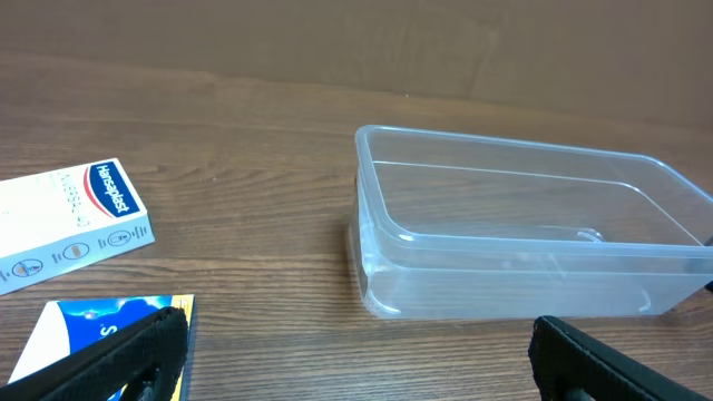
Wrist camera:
**Looking at this photo, is point (302, 193) or point (593, 91) farther from where the picture was taken?**
Point (593, 91).

**Next: point (137, 302) or point (80, 17), which is closer to the camera?**
Point (137, 302).

**Report the depth value at point (182, 177).**
35.5 centimetres.

**What's the camera depth reading for point (618, 97)?**
72.4 centimetres.

